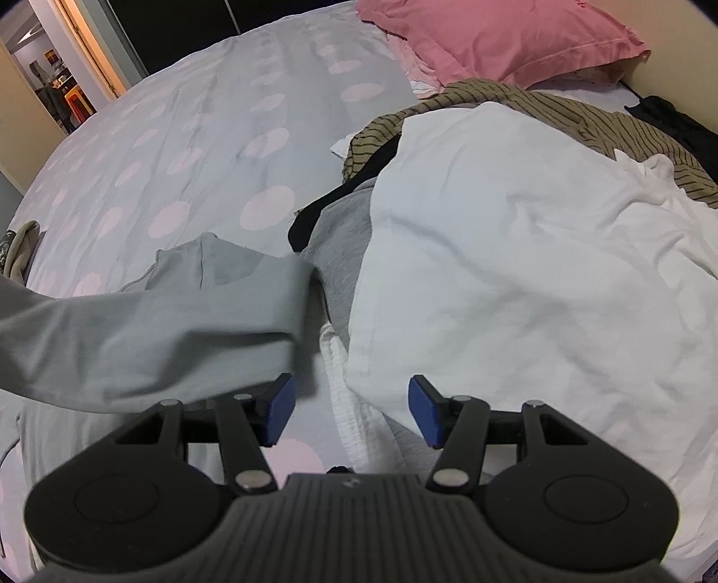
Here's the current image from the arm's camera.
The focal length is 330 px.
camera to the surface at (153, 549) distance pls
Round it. Its depth is about 3 cm.
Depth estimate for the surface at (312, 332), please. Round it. Estimated at 29 cm.
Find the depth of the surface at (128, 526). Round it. Its depth is about 4 cm.
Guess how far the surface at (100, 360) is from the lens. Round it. 21 cm, roughly.
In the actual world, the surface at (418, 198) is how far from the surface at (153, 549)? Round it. Estimated: 24 cm.
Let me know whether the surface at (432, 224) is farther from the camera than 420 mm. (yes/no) No.
